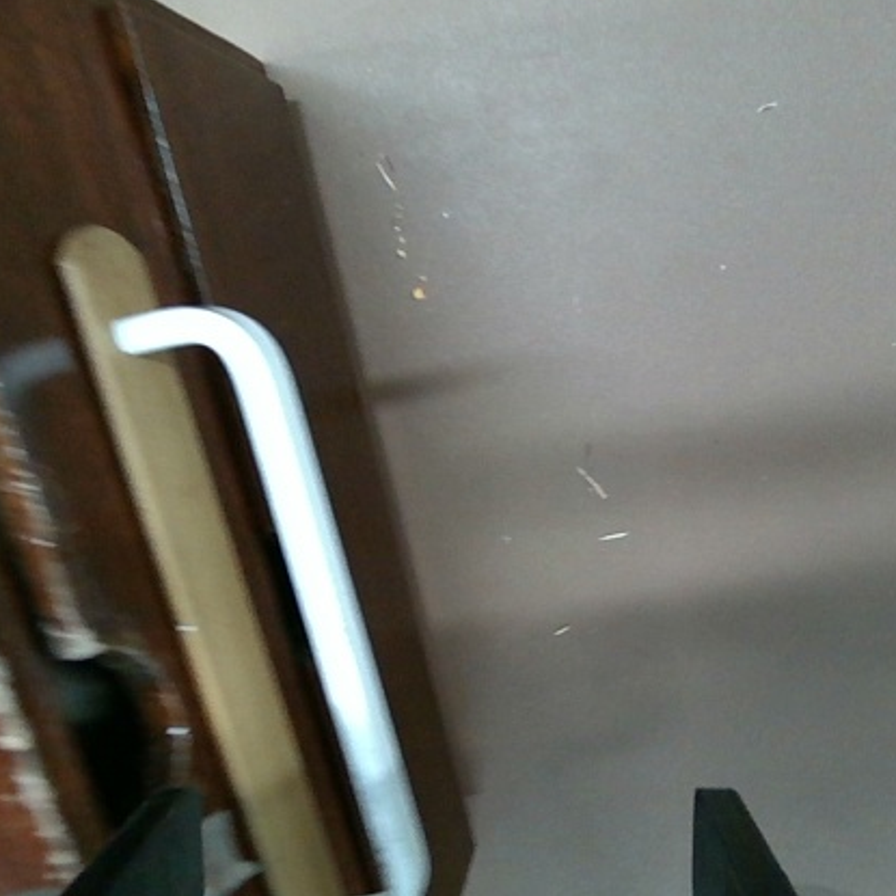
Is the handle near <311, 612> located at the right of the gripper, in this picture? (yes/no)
no

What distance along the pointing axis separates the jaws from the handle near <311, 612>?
3.1 centimeters

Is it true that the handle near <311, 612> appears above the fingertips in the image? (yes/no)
yes

